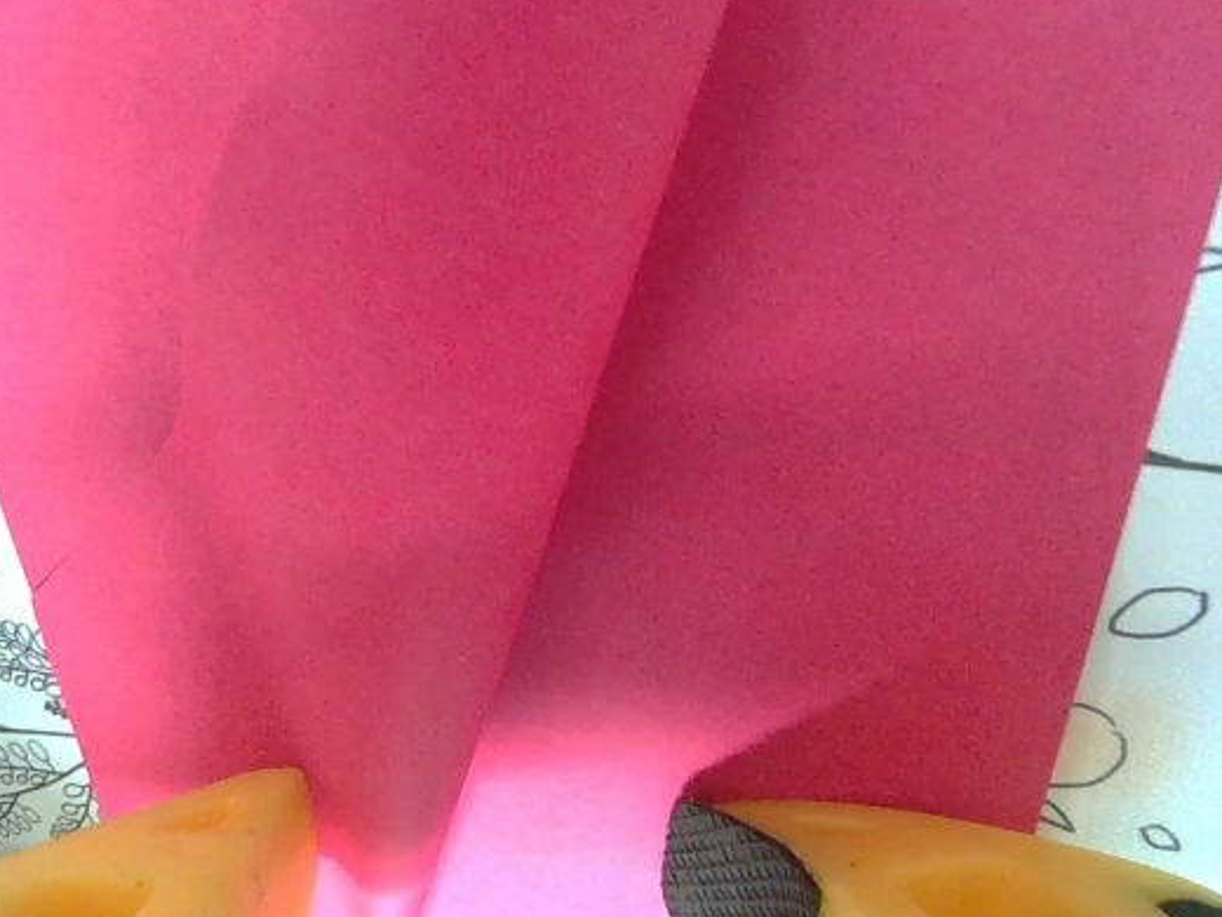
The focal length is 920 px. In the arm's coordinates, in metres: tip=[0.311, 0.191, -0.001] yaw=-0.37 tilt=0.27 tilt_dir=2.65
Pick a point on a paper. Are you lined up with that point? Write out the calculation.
Paper: pixel (536, 313)
Where the gripper would land: (530, 805)
Error right in the image ~ 0.002 m
Error up in the image ~ 0.053 m
Image right, in the arm's axes = (cos(yaw), sin(yaw)) = (cos(-0.37), sin(-0.37)) = (0.932, -0.362)
Image up, in the arm's axes = (-sin(yaw), cos(yaw)) = (0.362, 0.932)
Move = error right * image right + error up * image up = 0.002 * (0.932, -0.362) + 0.053 * (0.362, 0.932) = (0.021, 0.049) m
New position = tip + move = (0.311, 0.191) + (0.021, 0.049) = (0.332, 0.240) m
Distance to move = sqrt(0.021**2 + 0.049**2) = 0.053 m
Lined up (within 0.02 m)? 0.053 >= 0.02, so no
